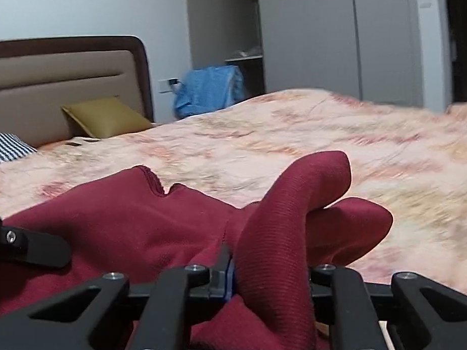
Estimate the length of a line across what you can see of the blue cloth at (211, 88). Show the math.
Physical size ≈ 54.6 cm
Endpoints: (175, 97), (242, 82)
Size in the image = √((242 − 175)² + (97 − 82)²) = 69 px
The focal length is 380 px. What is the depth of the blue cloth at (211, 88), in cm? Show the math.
Depth = focal length × physical size / size in the image = 380 × 54.6 / 69 = 300.7 cm
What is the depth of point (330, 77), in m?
2.885
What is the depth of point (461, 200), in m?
0.465
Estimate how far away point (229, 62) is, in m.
3.324
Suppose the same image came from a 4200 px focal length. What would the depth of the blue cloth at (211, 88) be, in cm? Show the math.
Depth = focal length × physical size / size in the image = 4200 × 54.6 / 69 = 3323.5 cm
